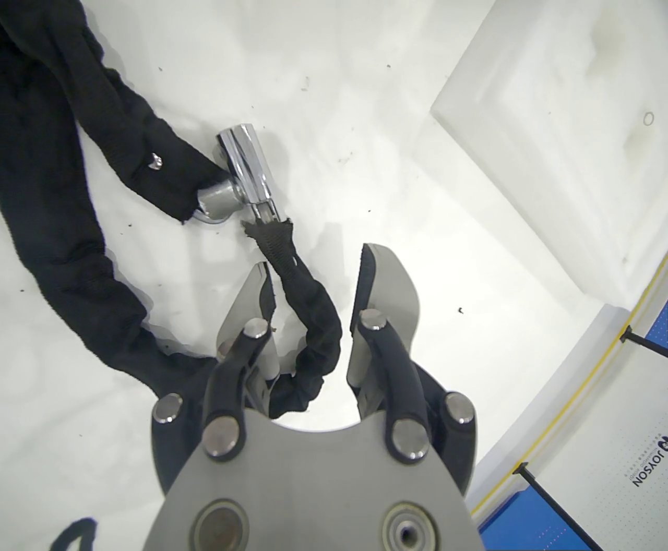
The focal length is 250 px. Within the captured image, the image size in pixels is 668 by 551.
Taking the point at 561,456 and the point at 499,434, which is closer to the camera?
the point at 499,434

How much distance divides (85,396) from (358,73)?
9.77 inches

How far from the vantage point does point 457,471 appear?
5.6 centimetres

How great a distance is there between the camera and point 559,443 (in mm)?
1800

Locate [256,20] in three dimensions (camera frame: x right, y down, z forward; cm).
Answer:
(-3.1, -11.6, 11.1)

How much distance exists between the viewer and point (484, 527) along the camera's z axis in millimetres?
2013

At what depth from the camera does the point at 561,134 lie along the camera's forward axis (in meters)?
0.138

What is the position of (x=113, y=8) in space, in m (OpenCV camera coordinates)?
(-0.089, -0.112, 0.094)

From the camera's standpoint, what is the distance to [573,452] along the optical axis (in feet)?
5.580

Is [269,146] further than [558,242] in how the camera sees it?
No

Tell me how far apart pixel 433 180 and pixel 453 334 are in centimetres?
14.2

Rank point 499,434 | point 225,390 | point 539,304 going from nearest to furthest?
point 225,390 → point 539,304 → point 499,434

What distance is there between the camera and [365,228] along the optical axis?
0.530ft

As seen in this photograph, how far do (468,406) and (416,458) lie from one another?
2.4 centimetres

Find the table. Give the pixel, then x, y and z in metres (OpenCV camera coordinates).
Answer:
(417,219), at (0.065, -0.033, 0.171)

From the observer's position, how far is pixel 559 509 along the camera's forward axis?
5.189ft

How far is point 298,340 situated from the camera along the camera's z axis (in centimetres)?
17.6

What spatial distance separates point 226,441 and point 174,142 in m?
0.114

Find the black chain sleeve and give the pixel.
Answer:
[308, 313]
